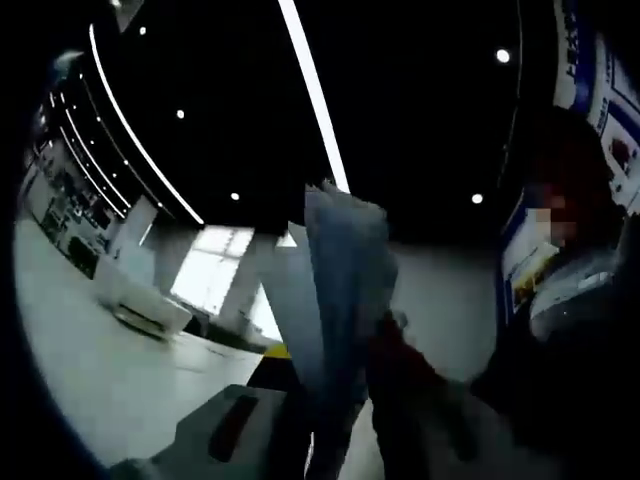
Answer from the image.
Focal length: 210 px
(1) what's the real distance pixel (423,294) to pixel (258,237)
Measure in m.
Solution: About 2.91 m.
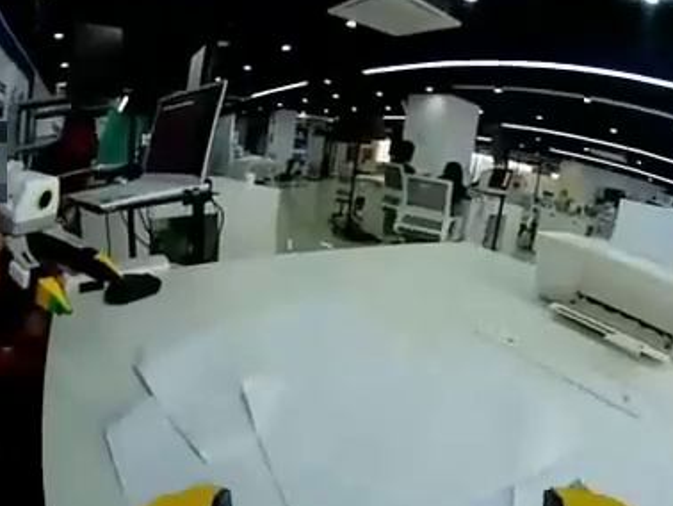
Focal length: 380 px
(2) what's the real distance the laptop at (180,141) to the printer at (625,293)
Measure in m.
Solution: About 1.06 m.
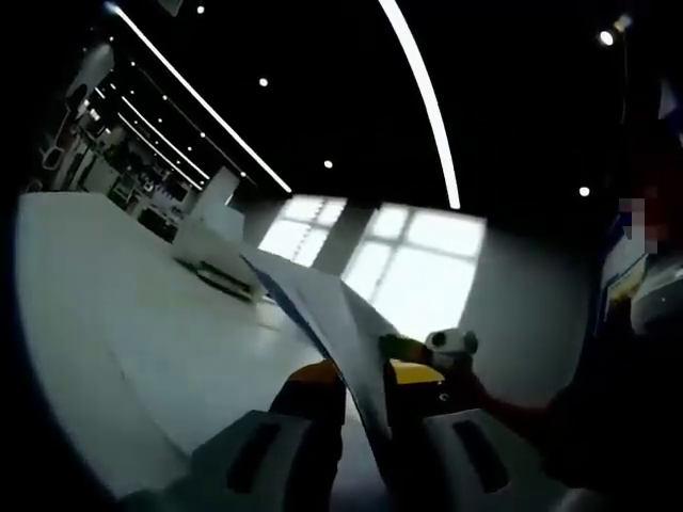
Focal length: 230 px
(3) what's the real distance pixel (492,253) to pixel (398,251)
Measure in m.
Solution: About 1.27 m.
